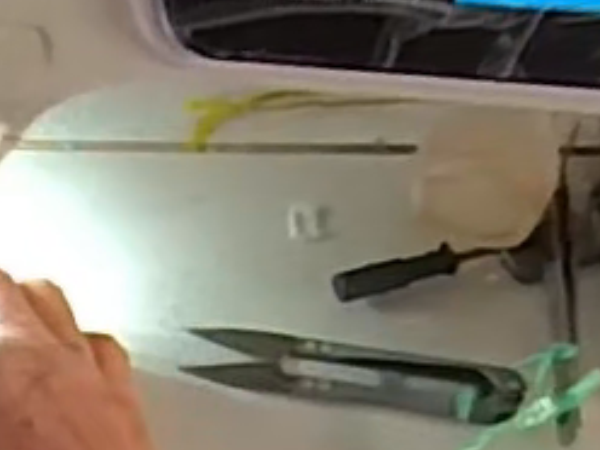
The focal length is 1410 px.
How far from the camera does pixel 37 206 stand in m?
0.465

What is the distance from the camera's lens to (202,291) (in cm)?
44.9

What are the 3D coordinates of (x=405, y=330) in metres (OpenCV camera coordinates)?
(0.032, 0.033, 0.447)

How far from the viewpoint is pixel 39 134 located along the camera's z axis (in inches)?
19.22

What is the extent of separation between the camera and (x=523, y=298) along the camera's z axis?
0.459 m

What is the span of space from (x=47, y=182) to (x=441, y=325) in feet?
0.459

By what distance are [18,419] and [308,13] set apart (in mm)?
119

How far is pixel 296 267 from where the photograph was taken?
18.12 inches

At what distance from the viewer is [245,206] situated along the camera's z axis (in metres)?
0.481

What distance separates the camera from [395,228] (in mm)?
473

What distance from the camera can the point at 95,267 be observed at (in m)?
0.449

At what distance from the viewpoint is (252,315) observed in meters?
0.444

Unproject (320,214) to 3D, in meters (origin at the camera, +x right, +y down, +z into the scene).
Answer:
(0.006, -0.004, 0.478)

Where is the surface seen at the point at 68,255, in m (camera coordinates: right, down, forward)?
(-0.074, 0.010, 0.451)

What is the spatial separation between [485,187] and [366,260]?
4.4 centimetres
